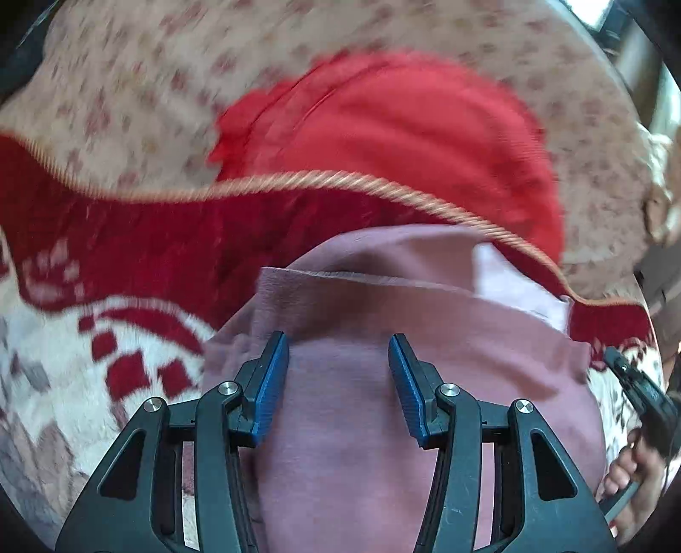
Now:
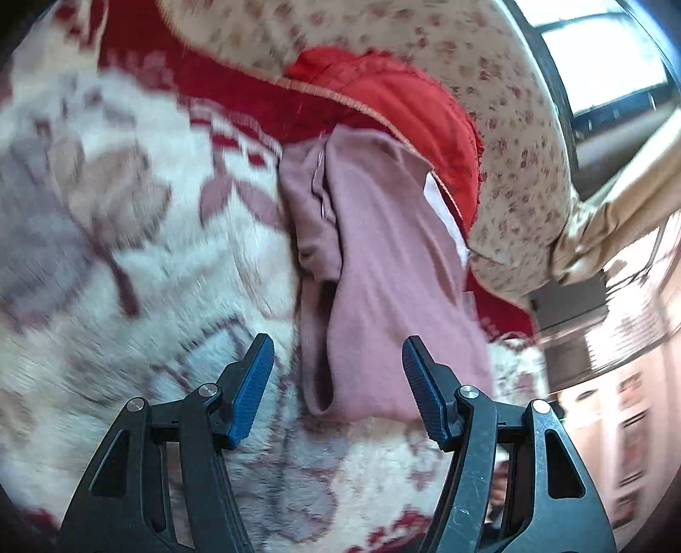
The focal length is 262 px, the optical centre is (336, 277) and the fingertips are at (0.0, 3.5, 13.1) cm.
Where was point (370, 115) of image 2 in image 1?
[334, 186]
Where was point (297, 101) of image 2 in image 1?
[214, 219]
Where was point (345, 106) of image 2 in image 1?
[285, 193]
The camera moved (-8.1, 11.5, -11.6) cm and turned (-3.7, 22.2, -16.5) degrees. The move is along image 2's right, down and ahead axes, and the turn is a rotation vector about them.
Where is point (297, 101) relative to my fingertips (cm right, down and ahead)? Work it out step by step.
Same point in image 1: (214, 219)
Lens distortion: significant, but it mostly cancels in the depth
With the camera's turn undone = (214, 219) rotated by (3.7, -22.2, 16.5) degrees = (86, 118)
Parallax in x = 86 − 297 = -211 px
Pixels from centre = 86 − 336 = -250 px
Depth = (focal length × move right − pixels from centre × move ahead) / parallax = (262 × (-8.1) − (-250) × (-11.6)) / (-211) = (-2122.2 − 2900) / (-211) = -5022.2 / (-211) = 23.8 cm
Right of the camera ≈ -4.3 cm
Down from the camera ≈ -19.3 cm
Offset = (right, down, depth) − fingertips = (-4.3, -19.3, 23.8) − (0.0, 3.5, 13.1) = (-4.3, -22.8, 10.7) cm
Between the fingers? no
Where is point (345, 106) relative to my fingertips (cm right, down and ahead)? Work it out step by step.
Same point in image 1: (285, 193)
Lens distortion: significant, but it mostly cancels in the depth
With the camera's turn undone = (285, 193) rotated by (3.7, -22.2, 16.5) degrees = (199, 130)
Parallax in x = 199 − 345 = -146 px
Pixels from centre = 199 − 336 = -137 px
Depth = (focal length × move right − pixels from centre × move ahead) / parallax = (262 × (-8.1) − (-137) × (-11.6)) / (-146) = (-2122.2 − 1589.2) / (-146) = -3711.4 / (-146) = 25.4 cm
Right of the camera ≈ 1.0 cm
Down from the camera ≈ -19.4 cm
Offset = (right, down, depth) − fingertips = (1.0, -19.4, 25.4) − (0.0, 3.5, 13.1) = (1.0, -22.9, 12.3) cm
Between the fingers? no
